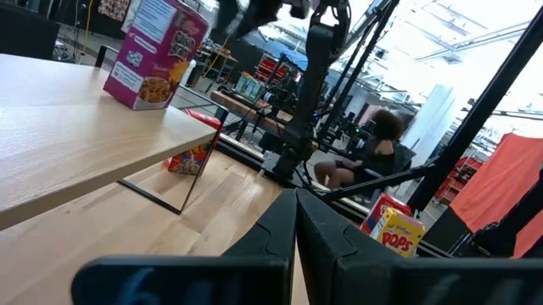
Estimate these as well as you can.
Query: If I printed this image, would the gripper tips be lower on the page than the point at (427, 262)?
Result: No
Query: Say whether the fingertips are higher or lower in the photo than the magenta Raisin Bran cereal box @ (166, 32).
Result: Lower
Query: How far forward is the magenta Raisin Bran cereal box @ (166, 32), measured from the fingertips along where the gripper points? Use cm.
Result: ~21.8 cm
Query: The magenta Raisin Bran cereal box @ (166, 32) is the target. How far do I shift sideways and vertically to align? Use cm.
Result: Left 12.3 cm and up 7.9 cm
